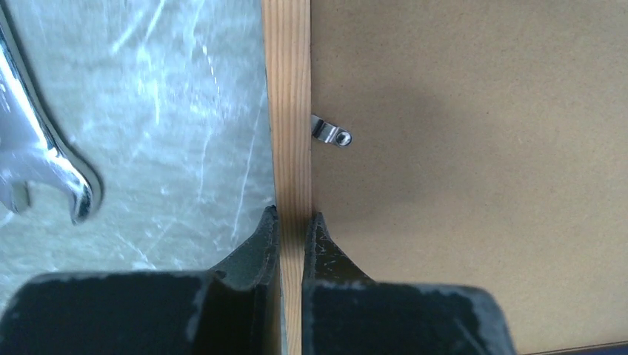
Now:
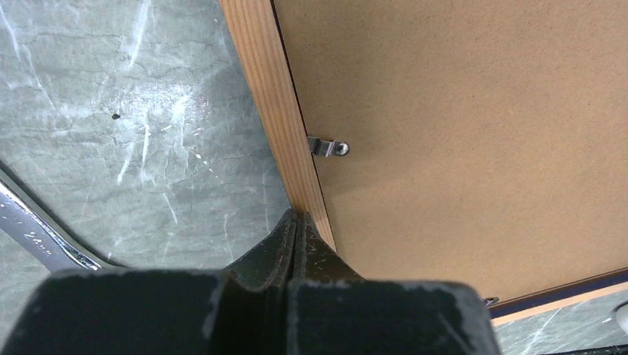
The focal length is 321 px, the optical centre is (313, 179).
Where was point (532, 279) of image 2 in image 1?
hidden
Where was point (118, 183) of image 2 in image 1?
[112, 52]
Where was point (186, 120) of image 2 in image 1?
[205, 4]
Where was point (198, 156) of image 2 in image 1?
[204, 49]
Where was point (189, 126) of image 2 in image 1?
[206, 12]
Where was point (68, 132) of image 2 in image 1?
out of view
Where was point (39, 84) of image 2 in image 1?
out of view
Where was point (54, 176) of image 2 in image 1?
[47, 20]
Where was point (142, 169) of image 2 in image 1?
[142, 45]
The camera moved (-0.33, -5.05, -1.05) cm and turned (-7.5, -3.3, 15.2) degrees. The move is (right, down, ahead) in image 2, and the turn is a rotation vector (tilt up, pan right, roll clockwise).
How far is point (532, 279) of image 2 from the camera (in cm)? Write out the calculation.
Match in image 1: hidden, so can't triangulate
Estimated depth ≈ 24.6 cm
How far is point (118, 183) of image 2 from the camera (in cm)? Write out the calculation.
Match in image 1: (112, 52)
Lens distortion: small
With the camera's turn undone = (112, 52) rotated by (7.5, 3.3, -15.2) degrees = (96, 64)
Shift in y = 64 − 183 = -119 px
Pixels from centre = 64 − 179 = -115 px
Depth = (focal length × move down − pixels from centre × move ahead) ÷ shift = (321 × (-5.05) − (-115) × (-1.05)) ÷ (-119) = (-1621.05 − 120.75) ÷ (-119) = -1741.8 ÷ (-119) = 14.6 cm
